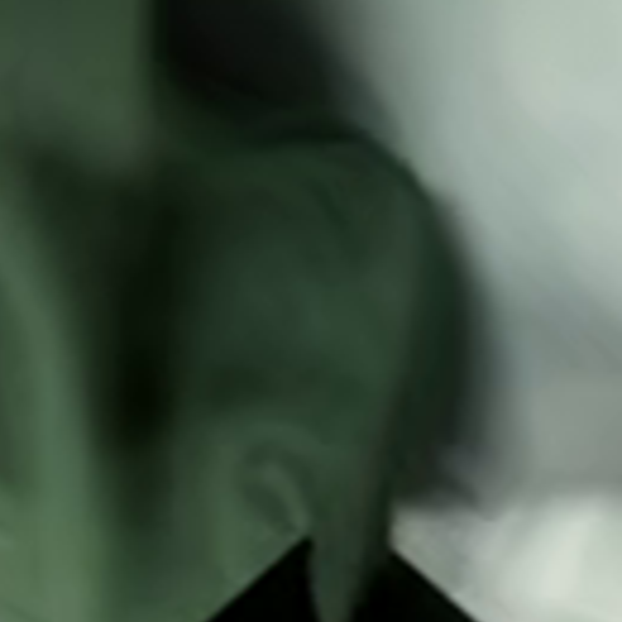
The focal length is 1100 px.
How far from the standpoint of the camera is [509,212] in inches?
5.18

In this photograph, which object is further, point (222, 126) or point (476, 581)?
point (476, 581)

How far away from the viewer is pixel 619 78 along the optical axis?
112 millimetres

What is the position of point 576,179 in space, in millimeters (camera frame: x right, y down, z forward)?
(30, -15, 123)

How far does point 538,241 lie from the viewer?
0.434 feet

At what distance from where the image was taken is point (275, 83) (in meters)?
0.14

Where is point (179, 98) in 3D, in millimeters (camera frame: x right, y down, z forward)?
(-17, -28, 144)

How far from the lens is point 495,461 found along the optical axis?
161 mm

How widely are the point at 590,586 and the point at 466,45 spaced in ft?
0.29

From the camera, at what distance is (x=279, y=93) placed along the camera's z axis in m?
0.14

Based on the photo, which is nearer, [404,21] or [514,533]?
[404,21]

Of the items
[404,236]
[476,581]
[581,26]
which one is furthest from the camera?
[476,581]

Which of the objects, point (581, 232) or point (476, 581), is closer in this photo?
point (581, 232)

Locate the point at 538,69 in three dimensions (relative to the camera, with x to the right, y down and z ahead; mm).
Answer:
(24, -25, 116)

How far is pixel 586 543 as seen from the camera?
16.1 centimetres

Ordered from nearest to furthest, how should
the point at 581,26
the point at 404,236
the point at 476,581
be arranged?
the point at 581,26 → the point at 404,236 → the point at 476,581

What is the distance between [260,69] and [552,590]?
92 millimetres

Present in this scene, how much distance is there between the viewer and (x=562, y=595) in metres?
0.17

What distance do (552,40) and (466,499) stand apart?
0.265 ft

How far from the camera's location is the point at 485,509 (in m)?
0.17
